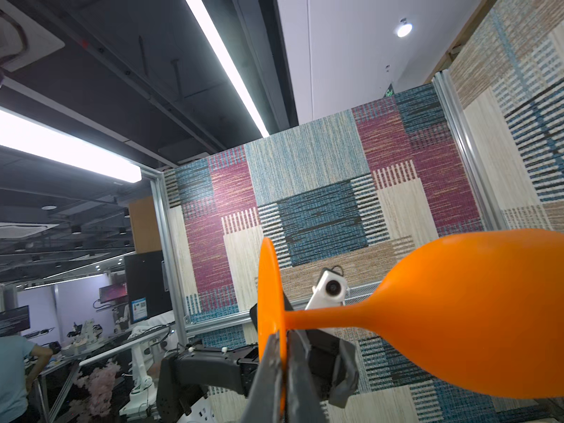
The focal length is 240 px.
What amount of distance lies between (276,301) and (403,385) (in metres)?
0.851

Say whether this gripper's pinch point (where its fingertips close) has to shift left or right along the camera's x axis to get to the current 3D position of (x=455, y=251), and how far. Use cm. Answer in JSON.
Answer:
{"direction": "right", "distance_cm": 8.8}

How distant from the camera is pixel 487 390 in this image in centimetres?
11.5

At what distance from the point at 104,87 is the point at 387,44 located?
2803 mm

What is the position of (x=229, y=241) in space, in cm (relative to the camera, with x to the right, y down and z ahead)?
(-18.2, 9.6, 82.6)

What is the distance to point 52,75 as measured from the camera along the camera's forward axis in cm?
210.3

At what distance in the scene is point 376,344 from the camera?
2.437 feet

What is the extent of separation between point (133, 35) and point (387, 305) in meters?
3.001

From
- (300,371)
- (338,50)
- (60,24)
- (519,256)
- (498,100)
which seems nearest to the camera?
(300,371)

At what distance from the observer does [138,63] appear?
2.426 meters

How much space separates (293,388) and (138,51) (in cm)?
312.9

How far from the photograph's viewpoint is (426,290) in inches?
4.51

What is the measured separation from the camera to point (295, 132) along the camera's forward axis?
822 mm

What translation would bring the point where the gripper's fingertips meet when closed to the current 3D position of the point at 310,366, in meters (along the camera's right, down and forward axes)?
(0.036, 0.135, 0.209)

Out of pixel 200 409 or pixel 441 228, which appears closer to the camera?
pixel 200 409

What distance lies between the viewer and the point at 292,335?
0.295 feet

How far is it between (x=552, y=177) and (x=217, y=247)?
0.891m

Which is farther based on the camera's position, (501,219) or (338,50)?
(338,50)

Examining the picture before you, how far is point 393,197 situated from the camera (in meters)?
0.769

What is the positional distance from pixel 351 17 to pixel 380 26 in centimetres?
33.0

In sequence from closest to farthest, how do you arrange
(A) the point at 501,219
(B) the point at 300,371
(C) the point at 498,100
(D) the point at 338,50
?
(B) the point at 300,371
(C) the point at 498,100
(A) the point at 501,219
(D) the point at 338,50

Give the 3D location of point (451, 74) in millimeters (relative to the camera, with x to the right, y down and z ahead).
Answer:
(519, -393, 728)

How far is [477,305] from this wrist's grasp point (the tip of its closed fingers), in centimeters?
8.7

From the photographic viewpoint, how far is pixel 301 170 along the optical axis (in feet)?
2.660

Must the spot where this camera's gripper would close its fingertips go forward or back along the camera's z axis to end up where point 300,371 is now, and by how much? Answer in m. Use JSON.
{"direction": "back", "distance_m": 0.024}

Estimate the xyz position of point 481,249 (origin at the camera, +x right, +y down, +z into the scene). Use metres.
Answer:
(0.098, 0.017, 0.118)

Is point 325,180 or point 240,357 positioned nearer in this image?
point 240,357
